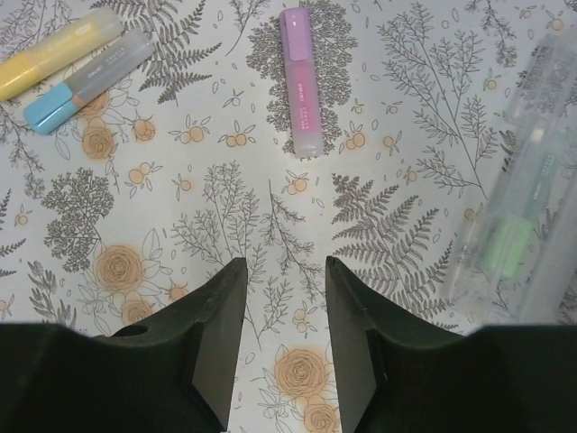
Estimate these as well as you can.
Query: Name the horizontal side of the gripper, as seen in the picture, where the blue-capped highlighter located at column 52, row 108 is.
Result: left
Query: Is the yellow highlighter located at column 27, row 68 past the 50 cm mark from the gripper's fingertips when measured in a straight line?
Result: no
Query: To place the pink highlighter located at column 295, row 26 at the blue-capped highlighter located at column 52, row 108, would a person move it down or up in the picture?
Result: down
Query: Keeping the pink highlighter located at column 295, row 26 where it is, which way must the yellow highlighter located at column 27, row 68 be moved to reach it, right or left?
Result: right
